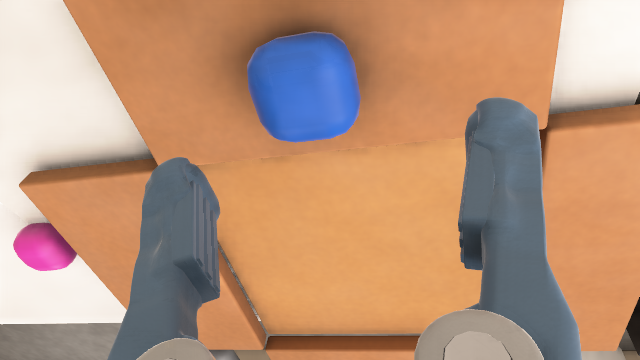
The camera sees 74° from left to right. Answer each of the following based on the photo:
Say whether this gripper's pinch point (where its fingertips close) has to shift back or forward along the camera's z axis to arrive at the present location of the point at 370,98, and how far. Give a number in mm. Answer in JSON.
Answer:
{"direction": "forward", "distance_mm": 53}

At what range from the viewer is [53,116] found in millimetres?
223

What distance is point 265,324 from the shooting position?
12.93 inches

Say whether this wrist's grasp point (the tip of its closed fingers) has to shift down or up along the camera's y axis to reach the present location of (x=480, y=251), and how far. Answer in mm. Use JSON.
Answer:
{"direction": "down", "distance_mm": 20}

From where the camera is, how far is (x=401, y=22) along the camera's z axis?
0.506 ft

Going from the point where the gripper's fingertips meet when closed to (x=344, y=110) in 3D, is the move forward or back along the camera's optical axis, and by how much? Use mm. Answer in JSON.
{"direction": "forward", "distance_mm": 29}

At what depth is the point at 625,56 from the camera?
0.552 feet

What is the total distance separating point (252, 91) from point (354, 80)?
0.120 feet

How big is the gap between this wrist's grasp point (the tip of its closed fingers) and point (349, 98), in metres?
0.037

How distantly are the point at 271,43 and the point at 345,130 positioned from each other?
0.133ft

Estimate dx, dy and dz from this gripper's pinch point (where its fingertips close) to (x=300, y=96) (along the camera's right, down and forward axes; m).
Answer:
(-0.010, -0.023, 0.024)

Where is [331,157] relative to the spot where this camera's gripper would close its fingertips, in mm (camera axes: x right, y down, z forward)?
(2, -5, 92)

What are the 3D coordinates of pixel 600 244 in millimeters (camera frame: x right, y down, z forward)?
(140, 32, 214)

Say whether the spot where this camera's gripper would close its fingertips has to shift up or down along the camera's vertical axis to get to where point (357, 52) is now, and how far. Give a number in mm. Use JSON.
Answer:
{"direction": "up", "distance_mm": 43}

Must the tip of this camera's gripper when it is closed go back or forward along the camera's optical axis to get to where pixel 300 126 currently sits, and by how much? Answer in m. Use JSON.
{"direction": "forward", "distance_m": 0.032}

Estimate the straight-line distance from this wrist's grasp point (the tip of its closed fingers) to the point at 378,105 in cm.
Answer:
6.3

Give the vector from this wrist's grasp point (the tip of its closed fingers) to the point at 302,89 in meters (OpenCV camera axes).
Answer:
(-0.009, -0.025, 0.022)

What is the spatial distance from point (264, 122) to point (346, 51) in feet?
0.130

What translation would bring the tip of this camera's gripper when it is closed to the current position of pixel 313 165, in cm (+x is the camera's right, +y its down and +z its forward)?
(-0.7, -0.2, 9.7)

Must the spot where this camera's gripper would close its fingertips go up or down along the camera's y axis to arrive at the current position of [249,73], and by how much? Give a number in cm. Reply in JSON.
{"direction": "up", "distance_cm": 3.1}
